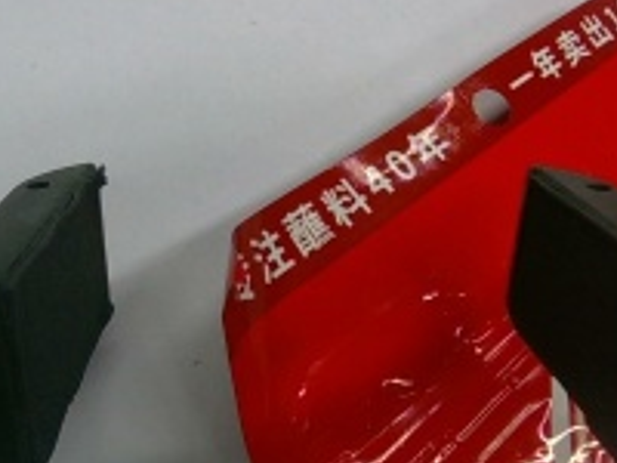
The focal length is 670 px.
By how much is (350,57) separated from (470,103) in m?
0.029

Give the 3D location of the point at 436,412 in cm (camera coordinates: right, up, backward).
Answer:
(2.0, -2.8, -10.4)

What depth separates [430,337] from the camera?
0.109 metres

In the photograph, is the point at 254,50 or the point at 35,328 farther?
the point at 254,50

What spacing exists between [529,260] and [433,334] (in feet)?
0.066

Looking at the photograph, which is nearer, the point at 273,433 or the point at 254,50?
the point at 273,433

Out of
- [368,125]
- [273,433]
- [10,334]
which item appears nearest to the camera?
[10,334]

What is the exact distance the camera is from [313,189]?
11.1 centimetres

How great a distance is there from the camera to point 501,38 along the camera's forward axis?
15.7 cm

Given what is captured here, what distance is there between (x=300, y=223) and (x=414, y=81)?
0.175ft

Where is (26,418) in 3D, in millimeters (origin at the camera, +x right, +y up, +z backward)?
(-32, -21, -72)

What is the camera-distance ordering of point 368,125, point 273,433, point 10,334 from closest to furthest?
point 10,334 < point 273,433 < point 368,125

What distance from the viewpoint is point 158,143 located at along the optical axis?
122 mm

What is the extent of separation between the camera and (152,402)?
0.100 metres

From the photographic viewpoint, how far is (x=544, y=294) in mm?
96

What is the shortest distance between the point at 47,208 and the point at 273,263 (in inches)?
1.37

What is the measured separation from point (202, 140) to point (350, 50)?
0.133 feet

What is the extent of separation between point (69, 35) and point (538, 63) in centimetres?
9.3

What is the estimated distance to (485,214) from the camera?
0.384 feet

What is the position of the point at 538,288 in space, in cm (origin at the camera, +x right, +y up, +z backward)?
(3.2, -0.8, -9.7)

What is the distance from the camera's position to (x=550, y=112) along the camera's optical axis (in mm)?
135

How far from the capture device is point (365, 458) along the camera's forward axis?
0.324 feet

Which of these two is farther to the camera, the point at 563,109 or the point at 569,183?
the point at 563,109
